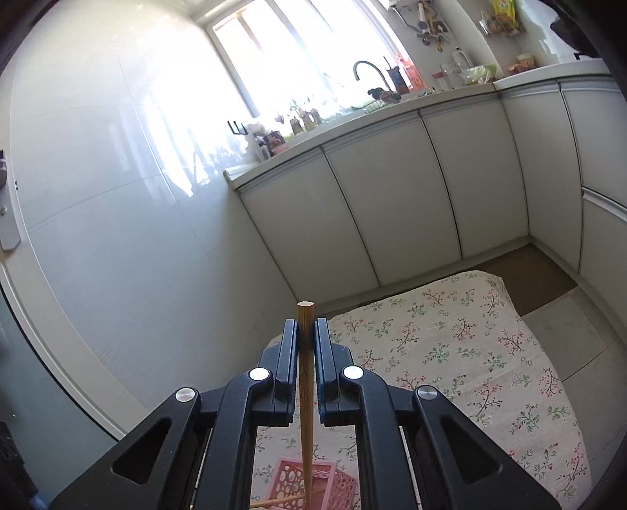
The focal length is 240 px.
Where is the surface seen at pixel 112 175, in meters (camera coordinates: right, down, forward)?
(-0.503, -0.234, 0.441)

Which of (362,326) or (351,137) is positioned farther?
(351,137)

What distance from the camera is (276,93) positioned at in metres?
1.311

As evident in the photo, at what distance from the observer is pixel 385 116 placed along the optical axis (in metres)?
0.714

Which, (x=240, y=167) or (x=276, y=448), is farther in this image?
(x=240, y=167)

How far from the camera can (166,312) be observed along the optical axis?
521mm

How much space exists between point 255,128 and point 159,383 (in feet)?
4.623

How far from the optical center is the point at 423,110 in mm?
676

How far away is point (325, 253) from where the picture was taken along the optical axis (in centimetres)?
103.0

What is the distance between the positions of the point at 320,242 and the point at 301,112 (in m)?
0.899

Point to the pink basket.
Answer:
(323, 488)

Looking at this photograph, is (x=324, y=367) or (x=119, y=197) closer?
(x=324, y=367)

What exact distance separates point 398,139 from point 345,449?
3.023ft

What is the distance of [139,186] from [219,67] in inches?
50.18

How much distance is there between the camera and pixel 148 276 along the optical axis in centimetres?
50.3

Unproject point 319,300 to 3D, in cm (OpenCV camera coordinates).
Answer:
(6.3, 17.1, 115.8)

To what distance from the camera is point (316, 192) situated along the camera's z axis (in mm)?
914

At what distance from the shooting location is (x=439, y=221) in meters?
0.856
